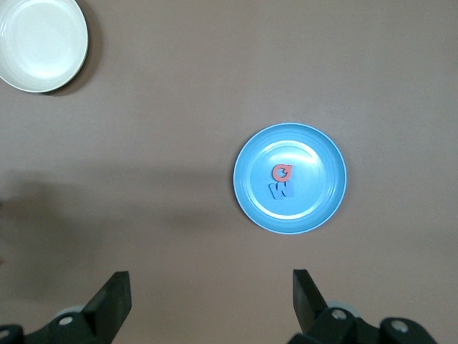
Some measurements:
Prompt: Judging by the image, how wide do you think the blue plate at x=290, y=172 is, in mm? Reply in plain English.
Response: About 197mm.

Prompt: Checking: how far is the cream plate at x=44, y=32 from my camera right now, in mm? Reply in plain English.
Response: The camera is 517mm from the cream plate at x=44, y=32.

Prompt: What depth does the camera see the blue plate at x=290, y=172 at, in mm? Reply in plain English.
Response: 500mm, roughly.

